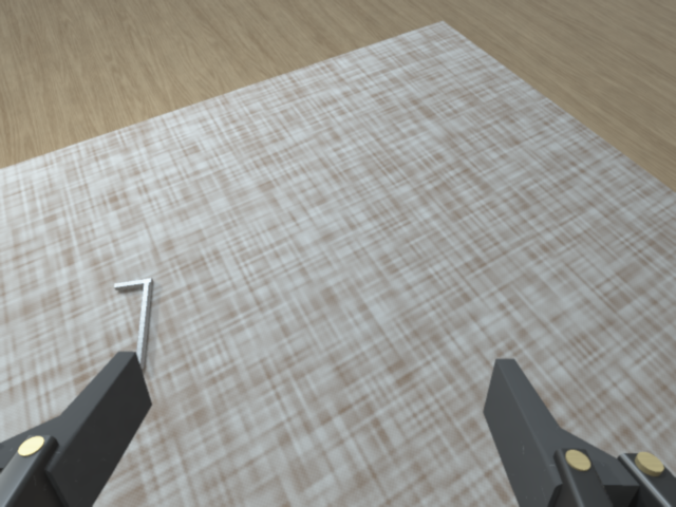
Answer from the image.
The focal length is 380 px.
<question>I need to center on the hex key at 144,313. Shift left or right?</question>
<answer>Left, as far as I can tell.</answer>
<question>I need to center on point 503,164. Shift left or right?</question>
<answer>Right, as far as I can tell.</answer>
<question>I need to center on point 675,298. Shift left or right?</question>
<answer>Right, as far as I can tell.</answer>
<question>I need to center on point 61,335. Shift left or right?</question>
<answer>Left, as far as I can tell.</answer>
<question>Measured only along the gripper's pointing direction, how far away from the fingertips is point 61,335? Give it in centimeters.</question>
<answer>Close to 9.5 cm.</answer>
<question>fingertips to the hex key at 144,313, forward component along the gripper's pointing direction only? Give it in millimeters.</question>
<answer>That'd be 105 mm.</answer>
